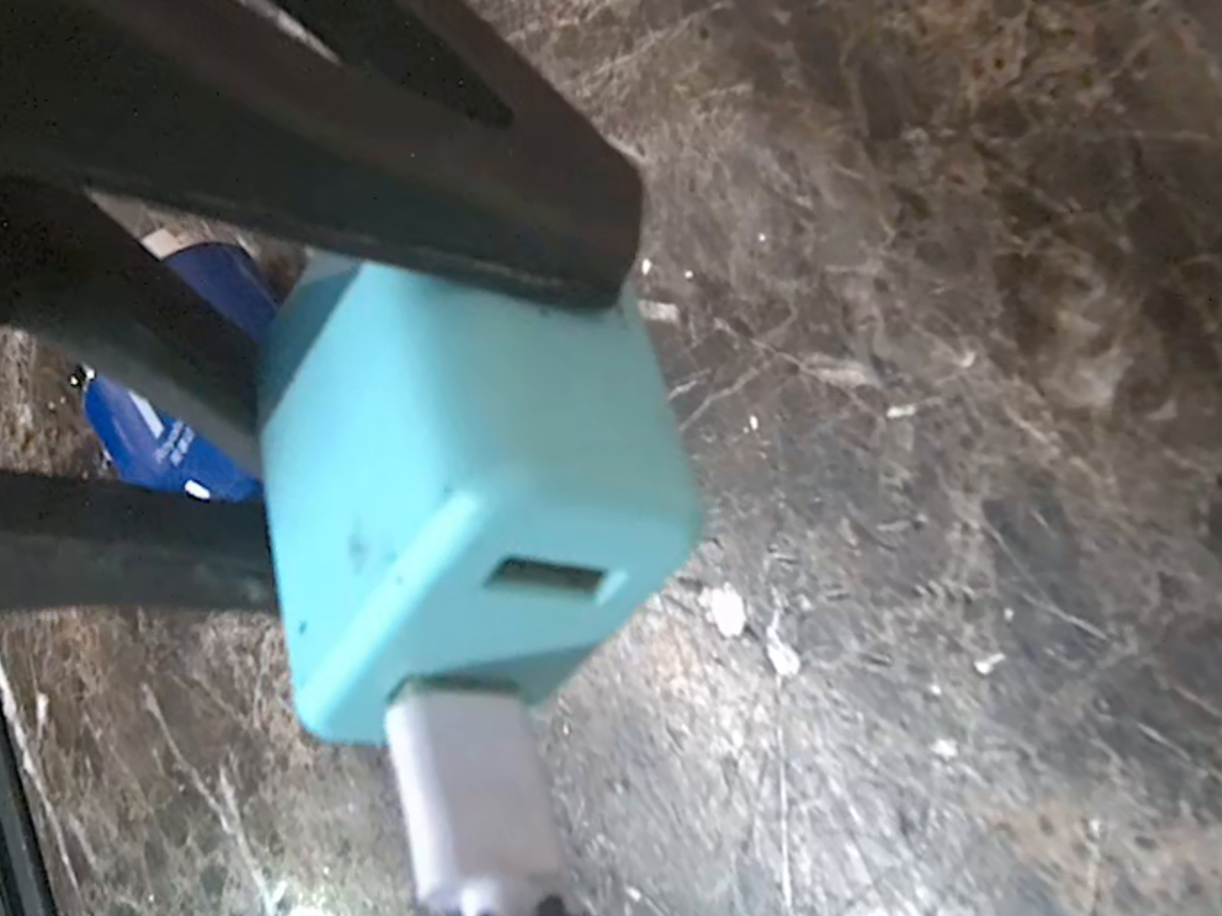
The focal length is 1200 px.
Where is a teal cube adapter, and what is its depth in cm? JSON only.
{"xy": [479, 486], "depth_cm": 9.4}
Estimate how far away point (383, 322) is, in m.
0.11
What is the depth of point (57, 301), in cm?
14.5
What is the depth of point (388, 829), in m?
0.25
